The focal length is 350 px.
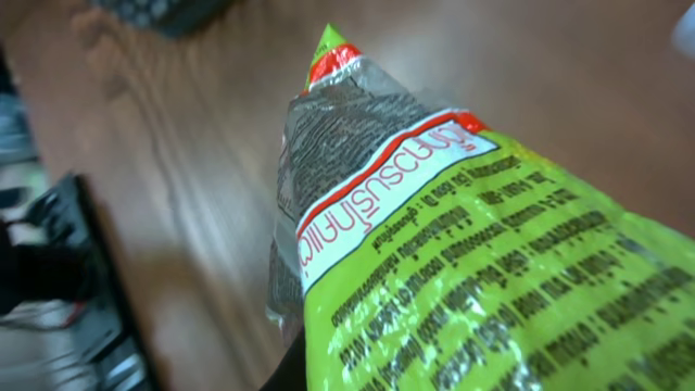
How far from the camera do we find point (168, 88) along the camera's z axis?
1.514 ft

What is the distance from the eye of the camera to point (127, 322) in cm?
37.9

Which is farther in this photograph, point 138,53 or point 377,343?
point 138,53

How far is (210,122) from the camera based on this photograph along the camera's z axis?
0.42 m

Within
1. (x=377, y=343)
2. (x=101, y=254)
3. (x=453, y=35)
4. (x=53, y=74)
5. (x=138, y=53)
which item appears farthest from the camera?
(x=53, y=74)

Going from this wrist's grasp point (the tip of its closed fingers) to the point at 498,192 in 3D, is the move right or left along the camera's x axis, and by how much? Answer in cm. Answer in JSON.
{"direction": "right", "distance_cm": 3.3}

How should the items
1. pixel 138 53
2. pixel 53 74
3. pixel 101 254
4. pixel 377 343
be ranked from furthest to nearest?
pixel 53 74 → pixel 138 53 → pixel 101 254 → pixel 377 343

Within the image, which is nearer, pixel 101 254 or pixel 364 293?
pixel 364 293

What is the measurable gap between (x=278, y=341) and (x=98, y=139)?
1.271 ft

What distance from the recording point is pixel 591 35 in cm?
29.9

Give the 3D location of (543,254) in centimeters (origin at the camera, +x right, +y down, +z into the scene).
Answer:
(3.6, 1.1, 6.4)

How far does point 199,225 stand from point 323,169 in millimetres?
343

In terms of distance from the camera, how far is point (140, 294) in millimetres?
400

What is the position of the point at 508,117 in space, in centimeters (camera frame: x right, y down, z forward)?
(14.4, -6.7, 30.7)

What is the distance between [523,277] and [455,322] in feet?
0.05

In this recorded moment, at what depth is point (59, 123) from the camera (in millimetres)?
528

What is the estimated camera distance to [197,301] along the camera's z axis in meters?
0.37

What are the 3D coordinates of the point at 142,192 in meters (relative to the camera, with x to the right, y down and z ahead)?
(-0.250, -0.002, 0.435)

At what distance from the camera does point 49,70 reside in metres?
0.57

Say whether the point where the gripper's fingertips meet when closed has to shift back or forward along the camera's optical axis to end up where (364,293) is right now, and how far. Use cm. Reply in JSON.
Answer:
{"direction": "back", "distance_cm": 2.8}

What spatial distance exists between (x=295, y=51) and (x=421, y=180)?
0.37 meters

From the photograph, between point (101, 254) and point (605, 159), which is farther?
point (101, 254)

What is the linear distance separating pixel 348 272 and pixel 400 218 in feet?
0.05

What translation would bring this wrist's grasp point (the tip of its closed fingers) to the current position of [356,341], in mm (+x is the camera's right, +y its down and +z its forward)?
(2, -9, -33)

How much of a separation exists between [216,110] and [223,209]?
0.411 ft

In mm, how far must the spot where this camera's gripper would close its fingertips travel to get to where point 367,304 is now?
33

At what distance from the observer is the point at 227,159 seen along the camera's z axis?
1.317 ft
